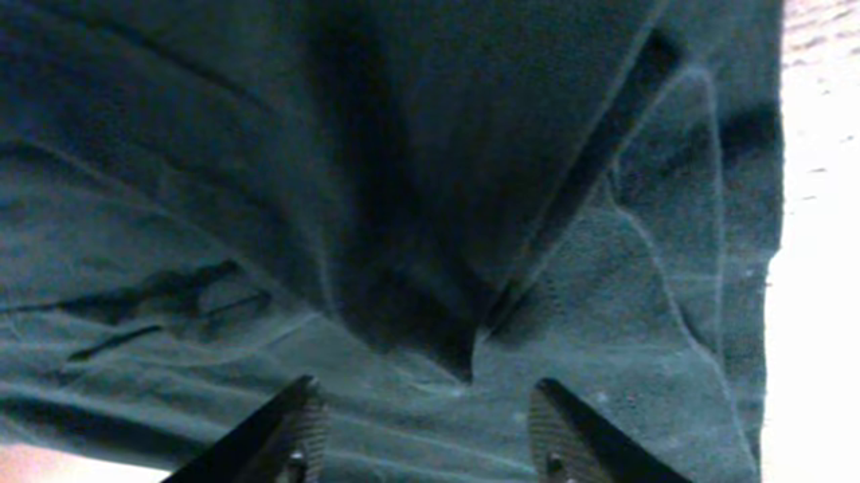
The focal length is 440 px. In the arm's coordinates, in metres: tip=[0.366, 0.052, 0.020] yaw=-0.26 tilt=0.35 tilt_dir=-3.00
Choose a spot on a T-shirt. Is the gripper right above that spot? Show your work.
T-shirt: pixel (422, 200)
Going straight down, the gripper lands at: (449, 341)
Error right in the picture ~ -0.010 m
Error up in the picture ~ 0.035 m
Picture right, in the arm's axes = (cos(yaw), sin(yaw)) = (cos(-0.26), sin(-0.26)) = (0.966, -0.257)
Picture up, in the arm's axes = (-sin(yaw), cos(yaw)) = (0.257, 0.966)
Move = error right * picture right + error up * picture up = -0.010 * (0.966, -0.257) + 0.035 * (0.257, 0.966) = (-0.001, 0.036) m
Target = tip + move = (0.366, 0.052) + (-0.001, 0.036) = (0.365, 0.088) m
Distance to move = sqrt((-0.001)**2 + 0.036**2) = 0.036 m
Lined up (within 0.02 m)? 0.036 >= 0.02, so no
